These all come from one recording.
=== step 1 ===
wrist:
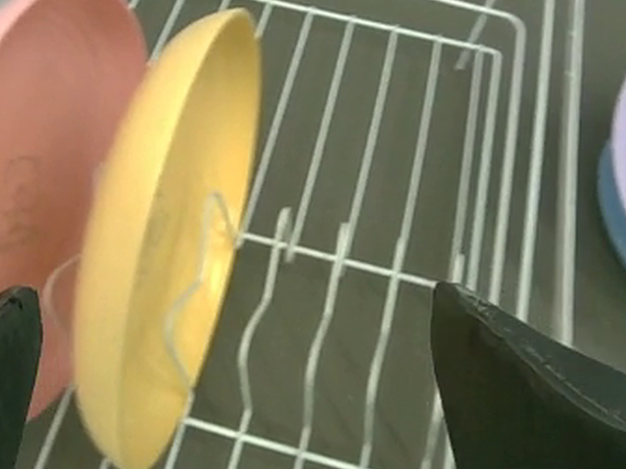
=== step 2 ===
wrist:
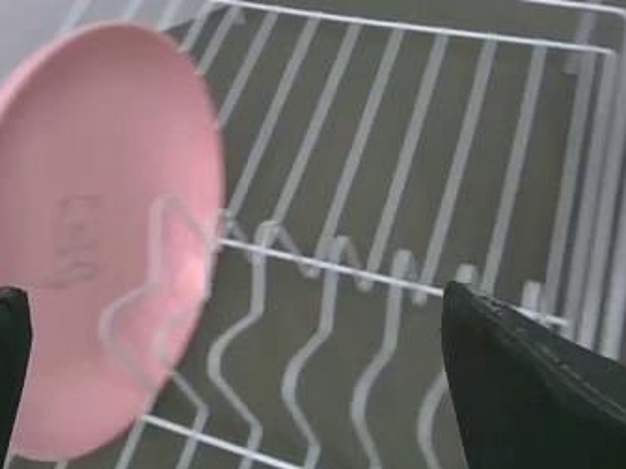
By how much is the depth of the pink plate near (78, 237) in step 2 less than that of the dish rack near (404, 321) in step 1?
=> 7.2 centimetres.
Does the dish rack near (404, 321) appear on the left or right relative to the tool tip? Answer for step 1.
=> Right.
